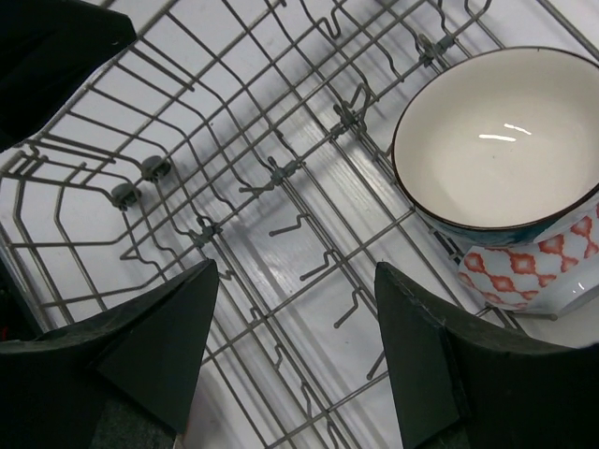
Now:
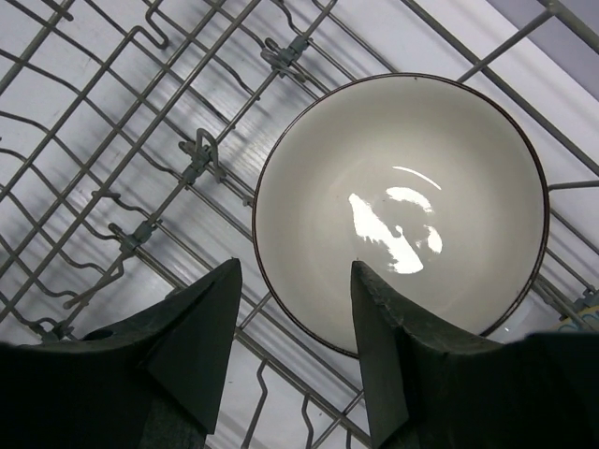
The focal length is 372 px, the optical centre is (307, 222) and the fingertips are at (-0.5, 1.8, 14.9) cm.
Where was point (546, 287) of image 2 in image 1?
out of view
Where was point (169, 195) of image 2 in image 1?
[316, 145]
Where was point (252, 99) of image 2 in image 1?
[397, 80]
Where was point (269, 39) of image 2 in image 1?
[422, 35]
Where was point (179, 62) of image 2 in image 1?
[349, 44]
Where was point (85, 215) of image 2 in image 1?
[255, 145]
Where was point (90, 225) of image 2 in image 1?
[256, 153]
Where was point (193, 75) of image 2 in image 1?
[357, 54]
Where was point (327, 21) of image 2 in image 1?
[474, 26]
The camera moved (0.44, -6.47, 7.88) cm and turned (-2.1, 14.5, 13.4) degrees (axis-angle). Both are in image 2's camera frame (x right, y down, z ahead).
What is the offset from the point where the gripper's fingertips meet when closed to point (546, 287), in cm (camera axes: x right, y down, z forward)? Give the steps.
Match in image 1: out of view, so can't triangulate
Depth by eye ≈ 28.3 cm
Right of the camera ≈ 18.4 cm
Down from the camera ≈ 5.0 cm
From the fingertips = (right, down, depth) - fingertips = (18.4, 5.0, 28.3) - (-0.5, 1.8, 14.9) = (18.9, 3.2, 13.4) cm
Would closing now pinch that exact spot? no
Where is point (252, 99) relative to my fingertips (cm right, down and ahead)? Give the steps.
Match in image 1: (397, 80)
Lens distortion: small
Without the rotation = (397, 80) rotated by (2.1, -14.5, -13.4) degrees = (266, 61)
Parallax in y = 61 - 99 = -38 px
Pixels from centre = 61 - 222 = -161 px
Depth = (focal length × move down - pixels from centre × move ahead) / parallax = (372 × (-6.47) - (-161) × 7.88) / (-38) = (-2406.84 - (-1268.68)) / (-38) = -1138.16 / (-38) = 30.0 cm
Right of the camera = (x - centre x) × depth / focal length = (252 - 307) × 30.0 / 372 = -4.4 cm
Down from the camera = (y - centre y) × depth / focal length = (99 - 222) × 30.0 / 372 = -9.9 cm
From the fingertips = (right, down, depth) - fingertips = (-4.4, -9.9, 30.0) - (-0.5, 1.8, 14.9) = (-3.9, -11.7, 15.1) cm
Would closing now pinch that exact spot? no
